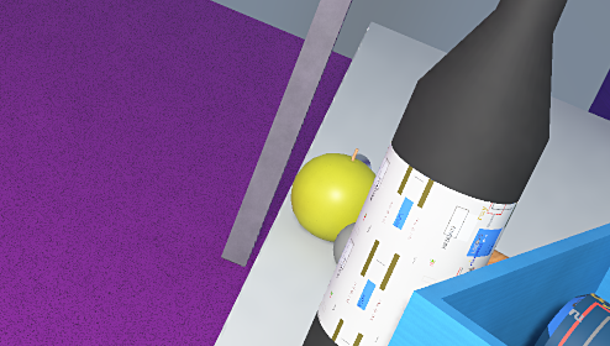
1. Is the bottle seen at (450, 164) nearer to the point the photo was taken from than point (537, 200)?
Yes
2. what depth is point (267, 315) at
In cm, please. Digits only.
58.6
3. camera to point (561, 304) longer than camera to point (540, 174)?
No
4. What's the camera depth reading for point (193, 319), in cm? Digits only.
206.1
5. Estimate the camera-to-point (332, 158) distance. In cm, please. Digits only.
70.5
